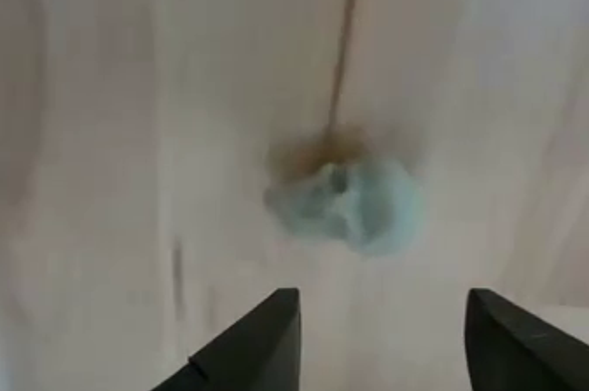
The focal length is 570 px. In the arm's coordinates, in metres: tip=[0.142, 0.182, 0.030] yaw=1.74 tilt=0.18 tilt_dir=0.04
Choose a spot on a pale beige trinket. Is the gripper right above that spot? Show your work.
Pale beige trinket: at (350, 205)
Where the gripper would land: (388, 256)
Error right in the picture ~ -0.009 m
Error up in the picture ~ 0.014 m
Picture right, in the arm's axes = (cos(yaw), sin(yaw)) = (cos(1.74), sin(1.74)) = (-0.168, 0.986)
Picture up, in the arm's axes = (-sin(yaw), cos(yaw)) = (-0.986, -0.168)
Move = error right * picture right + error up * picture up = -0.009 * (-0.168, 0.986) + 0.014 * (-0.986, -0.168) = (-0.012, -0.011) m
Target = tip + move = (0.142, 0.182) + (-0.012, -0.011) = (0.130, 0.171) m
Length of the move = sqrt((-0.012)**2 + (-0.011)**2) = 0.016 m
Lined up (within 0.02 m)? 0.016 < 0.02, so yes
